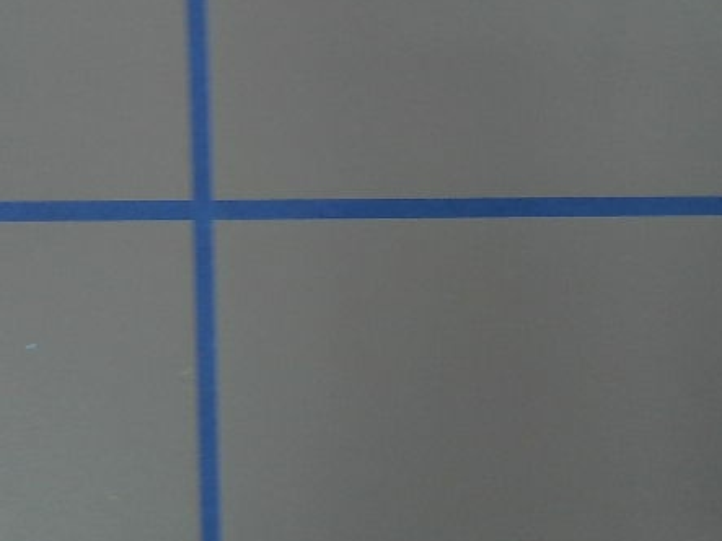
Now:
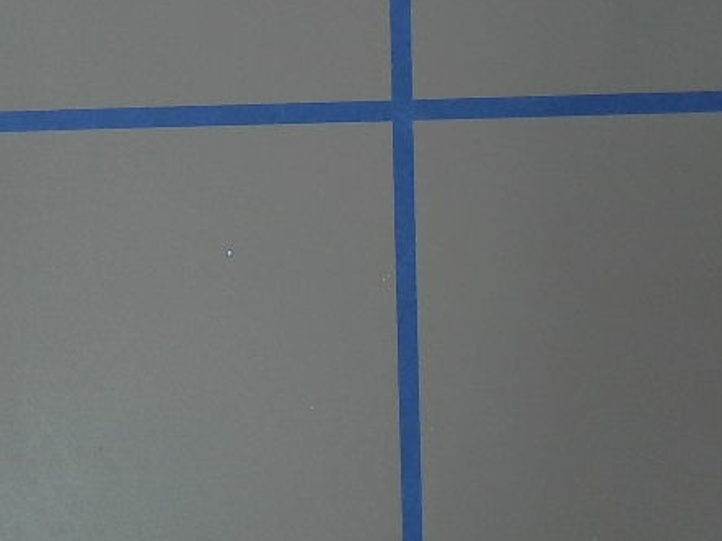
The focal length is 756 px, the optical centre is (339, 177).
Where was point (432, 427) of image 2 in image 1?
[229, 514]
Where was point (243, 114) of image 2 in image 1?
[47, 211]
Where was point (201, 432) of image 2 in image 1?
[1, 521]
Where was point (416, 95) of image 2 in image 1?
[216, 196]
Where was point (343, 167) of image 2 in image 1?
[144, 263]
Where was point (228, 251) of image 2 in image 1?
[31, 344]
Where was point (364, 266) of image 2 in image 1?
[164, 359]
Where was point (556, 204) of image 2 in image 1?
[348, 301]
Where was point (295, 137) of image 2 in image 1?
[98, 234]
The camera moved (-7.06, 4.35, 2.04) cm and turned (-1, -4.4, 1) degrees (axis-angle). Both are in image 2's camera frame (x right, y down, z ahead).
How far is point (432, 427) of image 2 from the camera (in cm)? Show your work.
Match in image 1: (229, 514)
Lens distortion: small
With the camera's turn undone = (229, 514) rotated by (1, 4.4, -1) degrees = (294, 497)
Disparity in x = 294 − 432 = -138 px
Pixels from centre = 294 − 339 = -45 px
Depth = (focal length × move right − pixels from centre × move ahead) / disparity = (756 × (-7.06) − (-45) × 2.04) / (-138) = (-5337.36 − (-91.8)) / (-138) = -5245.56 / (-138) = 38.0 cm
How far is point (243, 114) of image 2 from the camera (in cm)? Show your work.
Match in image 1: (47, 211)
Lens distortion: small
With the camera's turn undone = (47, 211) rotated by (1, 4.4, -1) degrees = (113, 202)
Disparity in x = 113 − 243 = -130 px
Pixels from centre = 113 − 339 = -226 px
Depth = (focal length × move right − pixels from centre × move ahead) / disparity = (756 × (-7.06) − (-226) × 2.04) / (-130) = (-5337.36 − (-461.04)) / (-130) = -4876.32 / (-130) = 37.5 cm
